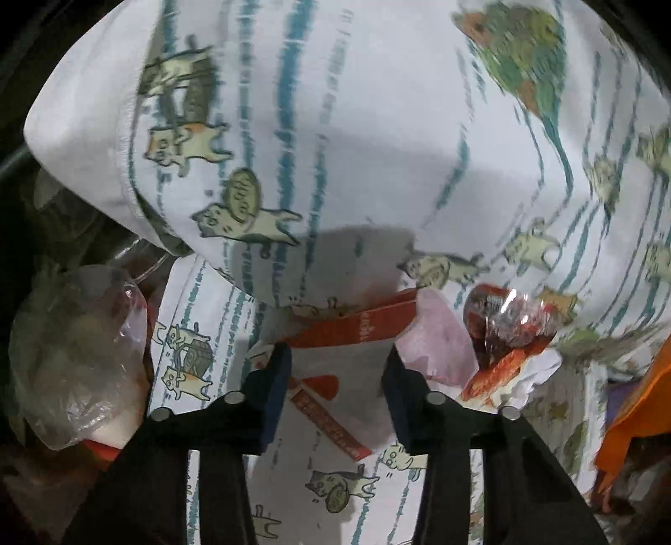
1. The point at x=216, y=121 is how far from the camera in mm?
roughly 73 mm
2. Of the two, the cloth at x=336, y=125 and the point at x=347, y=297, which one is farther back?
the point at x=347, y=297
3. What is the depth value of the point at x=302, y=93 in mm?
roughly 64 mm
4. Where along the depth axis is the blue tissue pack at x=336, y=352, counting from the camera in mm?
not in frame
